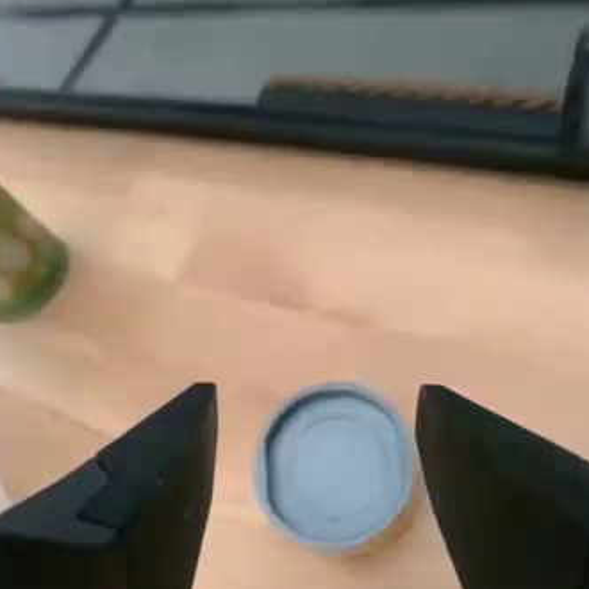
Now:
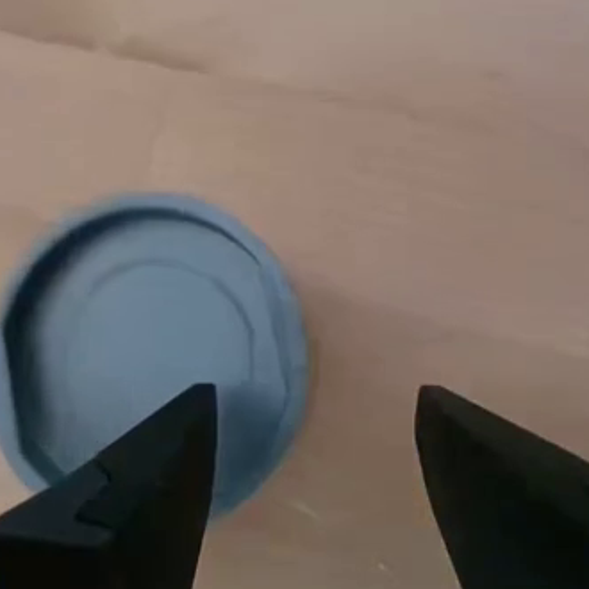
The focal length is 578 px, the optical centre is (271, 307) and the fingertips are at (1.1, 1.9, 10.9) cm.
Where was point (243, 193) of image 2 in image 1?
[389, 385]
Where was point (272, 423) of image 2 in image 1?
[393, 504]
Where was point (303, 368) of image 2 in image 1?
[413, 477]
